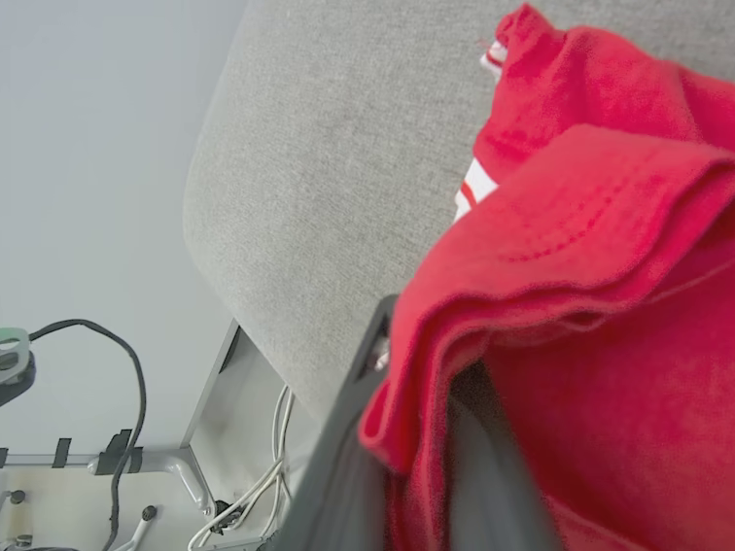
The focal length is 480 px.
1. More than 200 millimeters between the camera and the surface at (x=220, y=202)?
yes
2. I want to know how far the surface at (x=656, y=103) is from the camera.
116 millimeters
3. Based on this photo, what's the distance between the surface at (x=400, y=44) and the surface at (x=220, y=202)?
216 millimeters
